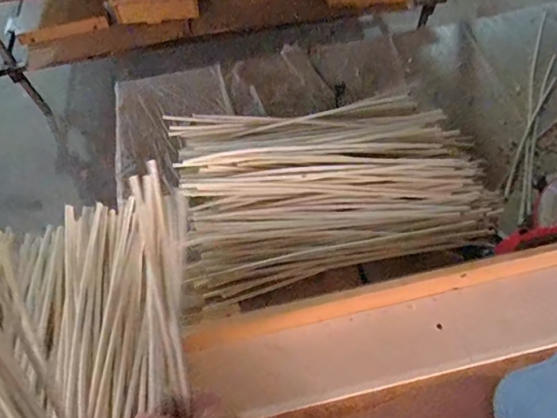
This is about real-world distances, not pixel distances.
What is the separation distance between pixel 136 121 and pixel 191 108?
0.13 metres

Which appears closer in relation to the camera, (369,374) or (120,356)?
(120,356)

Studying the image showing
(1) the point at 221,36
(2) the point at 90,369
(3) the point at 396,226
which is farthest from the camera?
(1) the point at 221,36

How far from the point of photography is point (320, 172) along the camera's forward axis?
764 mm

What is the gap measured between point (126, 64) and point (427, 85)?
1496 millimetres

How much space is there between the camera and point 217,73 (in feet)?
3.62

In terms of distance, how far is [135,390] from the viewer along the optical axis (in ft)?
1.65

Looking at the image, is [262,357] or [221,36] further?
[221,36]

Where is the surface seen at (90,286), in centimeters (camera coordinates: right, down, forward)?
(-23.3, 9.6, 54.4)

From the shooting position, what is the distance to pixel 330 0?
2016 mm

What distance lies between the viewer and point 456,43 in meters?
1.08

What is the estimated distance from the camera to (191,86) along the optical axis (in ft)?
3.57

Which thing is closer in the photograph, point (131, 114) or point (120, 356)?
point (120, 356)

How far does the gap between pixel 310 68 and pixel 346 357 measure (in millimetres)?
706

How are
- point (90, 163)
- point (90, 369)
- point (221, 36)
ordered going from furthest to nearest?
point (221, 36) → point (90, 163) → point (90, 369)

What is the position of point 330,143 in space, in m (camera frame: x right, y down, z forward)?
(0.095, -0.119, 0.799)

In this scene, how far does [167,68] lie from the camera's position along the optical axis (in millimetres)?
2064

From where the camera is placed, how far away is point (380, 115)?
837 mm

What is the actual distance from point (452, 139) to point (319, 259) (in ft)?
1.08

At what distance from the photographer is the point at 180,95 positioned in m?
1.07

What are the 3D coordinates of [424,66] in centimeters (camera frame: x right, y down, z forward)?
(34.9, -33.9, 105.1)

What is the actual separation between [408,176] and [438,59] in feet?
1.52

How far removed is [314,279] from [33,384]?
1.522 ft
